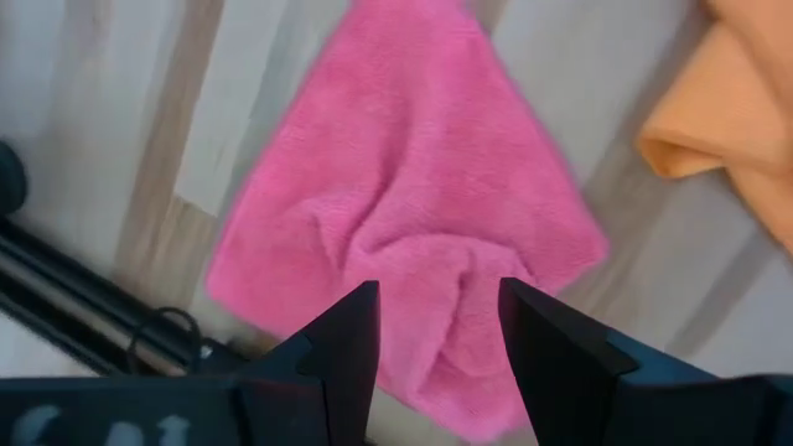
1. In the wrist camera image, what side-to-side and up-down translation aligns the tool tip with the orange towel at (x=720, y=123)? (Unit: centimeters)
right by 14.6 centimetres, up by 3.7 centimetres
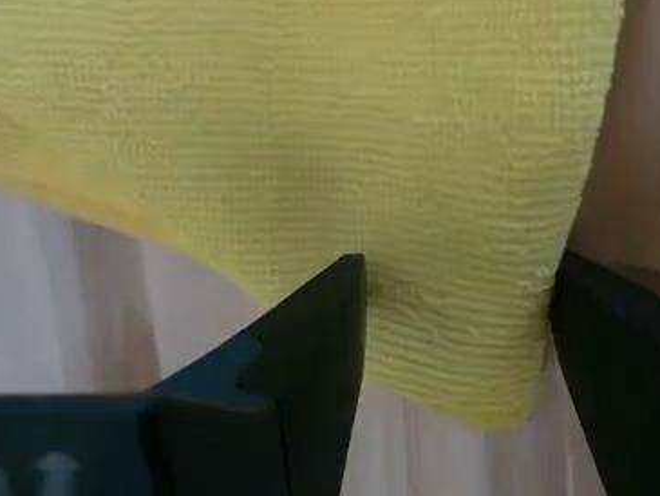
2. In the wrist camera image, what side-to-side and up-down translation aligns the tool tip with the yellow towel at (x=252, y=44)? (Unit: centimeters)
left by 3.9 centimetres, up by 4.0 centimetres
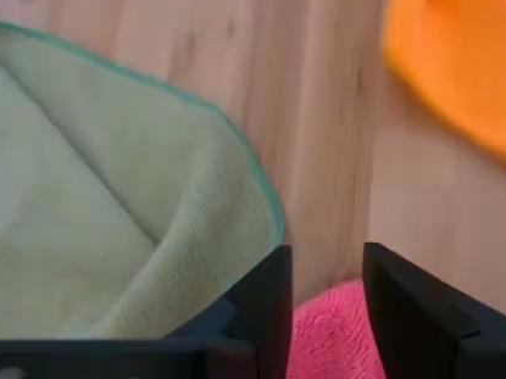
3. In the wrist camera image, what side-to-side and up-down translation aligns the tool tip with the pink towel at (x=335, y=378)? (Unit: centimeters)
right by 1.2 centimetres, down by 9.1 centimetres
